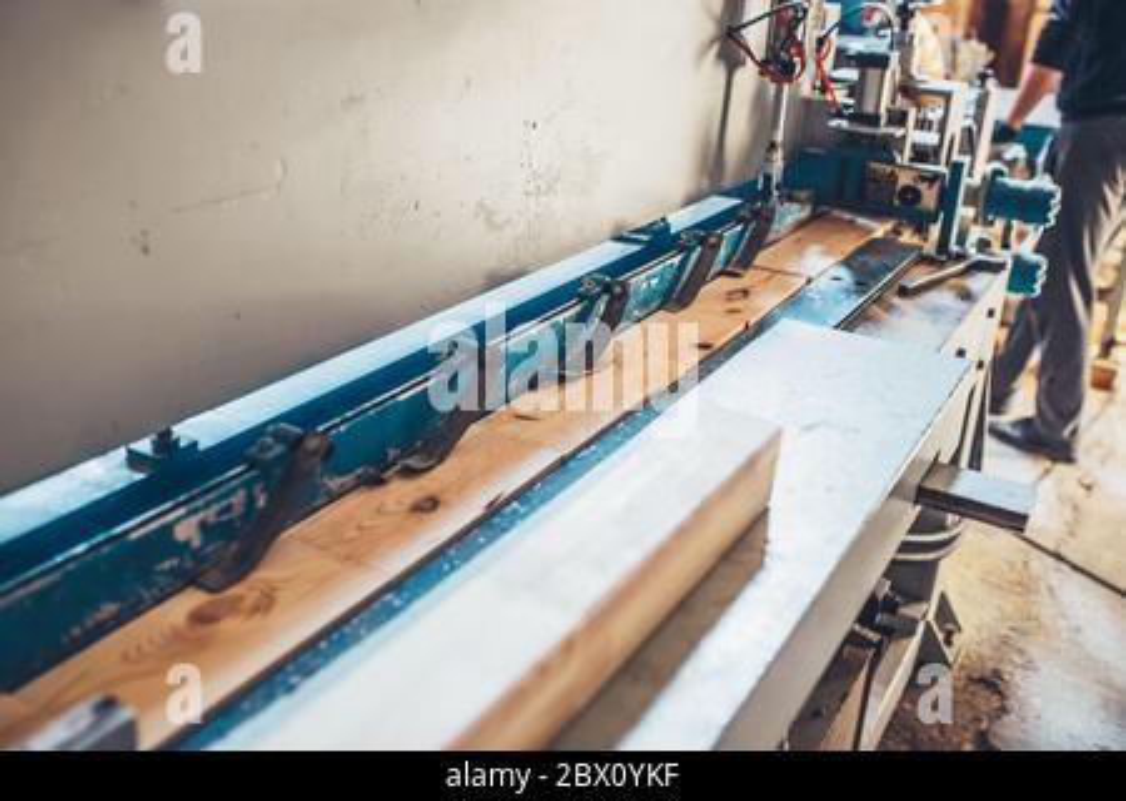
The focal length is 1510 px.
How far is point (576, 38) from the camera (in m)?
2.863
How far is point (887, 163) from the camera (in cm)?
345.6
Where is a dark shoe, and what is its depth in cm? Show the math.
Pixel: (1032, 439)
Edges: (989, 424), (1074, 456)
Span in pixels = √((1074 - 989)² + (456 - 424)²) = 91 px
True span ≈ 26.0 cm
Distance from the camera = focal length × true span / span in pixels = 1510 × 26.0 / 91 = 431.4 cm
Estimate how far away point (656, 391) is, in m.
2.550
